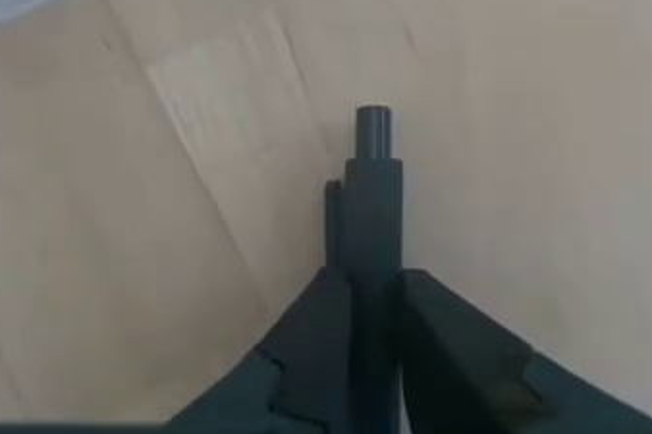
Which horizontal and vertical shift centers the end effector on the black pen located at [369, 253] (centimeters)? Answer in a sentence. To line the gripper up with the black pen located at [369, 253], it should move 0.1cm to the left and 1.4cm up.
